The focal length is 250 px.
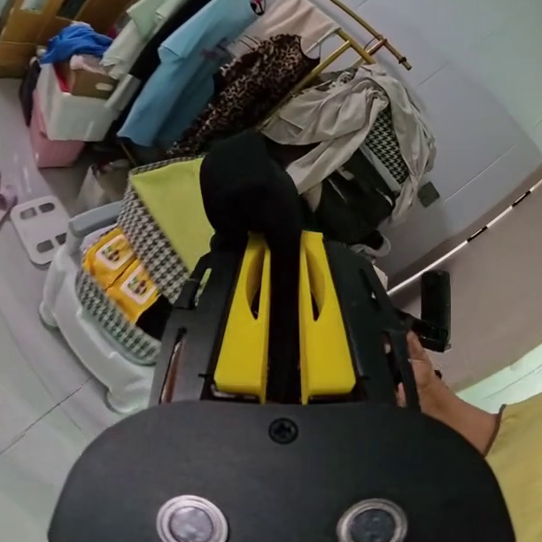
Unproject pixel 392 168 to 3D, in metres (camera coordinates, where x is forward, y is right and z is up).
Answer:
(0.741, 0.416, 0.340)

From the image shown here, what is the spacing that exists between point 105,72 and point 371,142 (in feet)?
3.78

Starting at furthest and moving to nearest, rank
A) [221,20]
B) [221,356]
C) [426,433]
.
[221,20] → [221,356] → [426,433]

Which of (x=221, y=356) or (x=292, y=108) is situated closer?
(x=221, y=356)

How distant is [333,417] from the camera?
53 mm

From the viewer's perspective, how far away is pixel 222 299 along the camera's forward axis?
87 millimetres

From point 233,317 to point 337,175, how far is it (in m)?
0.75

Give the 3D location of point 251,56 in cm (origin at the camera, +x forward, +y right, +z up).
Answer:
(58.8, -6.9, 65.4)

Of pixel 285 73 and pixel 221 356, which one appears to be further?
pixel 285 73

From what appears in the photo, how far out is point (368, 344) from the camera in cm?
7.3

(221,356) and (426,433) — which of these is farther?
(221,356)

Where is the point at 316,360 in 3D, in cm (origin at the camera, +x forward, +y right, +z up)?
(7.1, 1.3, -2.6)

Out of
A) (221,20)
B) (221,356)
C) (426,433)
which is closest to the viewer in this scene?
(426,433)

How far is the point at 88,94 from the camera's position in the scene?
750 millimetres

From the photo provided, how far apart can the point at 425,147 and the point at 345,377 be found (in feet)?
3.01

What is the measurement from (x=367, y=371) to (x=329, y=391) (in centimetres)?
1.2

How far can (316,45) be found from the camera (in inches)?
25.68

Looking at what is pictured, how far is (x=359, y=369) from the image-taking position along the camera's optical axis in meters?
0.07

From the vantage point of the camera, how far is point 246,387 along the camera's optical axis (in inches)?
2.61

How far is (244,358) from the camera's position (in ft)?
0.24

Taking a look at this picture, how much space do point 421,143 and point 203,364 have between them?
3.027ft

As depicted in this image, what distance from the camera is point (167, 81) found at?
732mm
